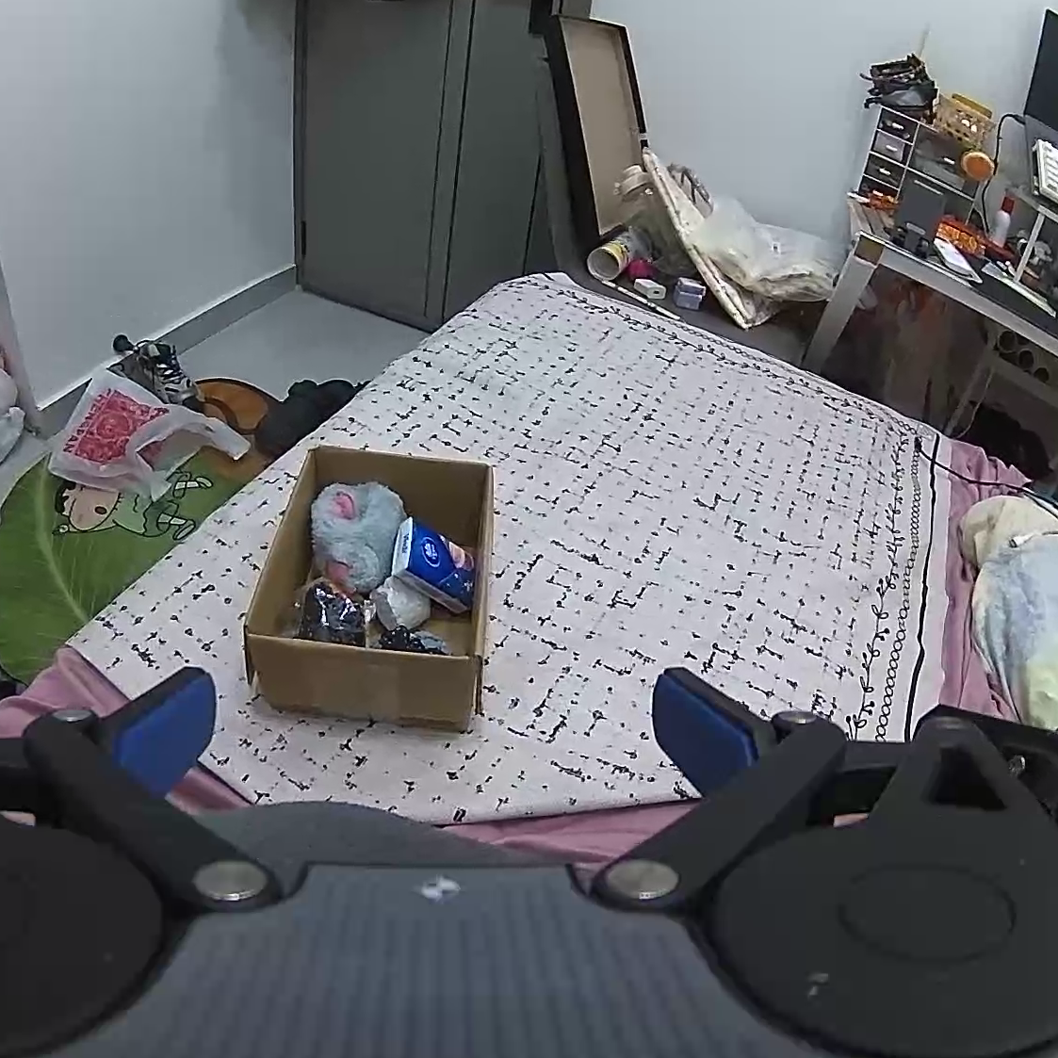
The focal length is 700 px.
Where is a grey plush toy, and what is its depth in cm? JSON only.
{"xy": [357, 519], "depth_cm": 56.4}
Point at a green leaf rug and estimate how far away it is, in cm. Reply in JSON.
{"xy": [69, 548], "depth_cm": 117.7}
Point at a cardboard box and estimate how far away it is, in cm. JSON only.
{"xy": [300, 676], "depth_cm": 45.5}
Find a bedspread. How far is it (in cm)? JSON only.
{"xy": [703, 506], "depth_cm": 68.0}
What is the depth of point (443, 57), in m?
1.390
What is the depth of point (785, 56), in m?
1.015
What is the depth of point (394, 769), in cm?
46.4
